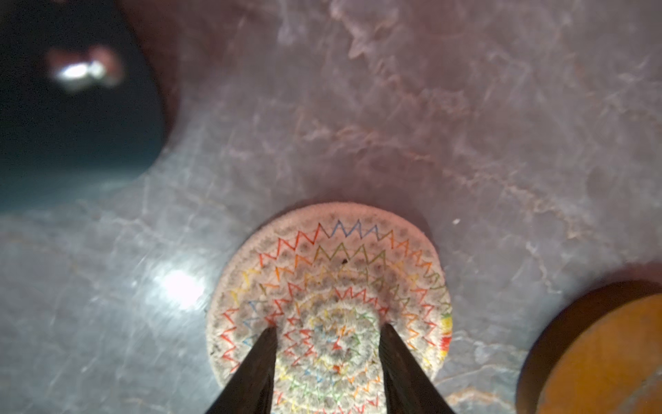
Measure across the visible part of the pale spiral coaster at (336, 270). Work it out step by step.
True size ≈ 10.1 cm
Edge pixels: (210, 308), (451, 308)
Apparent size = 451 - 210 = 241 px
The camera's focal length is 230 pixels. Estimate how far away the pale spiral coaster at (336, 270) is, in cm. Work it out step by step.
Distance from the camera = focal length * true size / apparent size = 230 * 10.1 / 241 = 9.6 cm
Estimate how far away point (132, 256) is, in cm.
9.0
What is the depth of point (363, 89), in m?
0.088
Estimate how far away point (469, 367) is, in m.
0.118
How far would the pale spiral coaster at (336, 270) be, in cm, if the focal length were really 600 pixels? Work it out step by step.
Distance from the camera = focal length * true size / apparent size = 600 * 10.1 / 241 = 25.1 cm
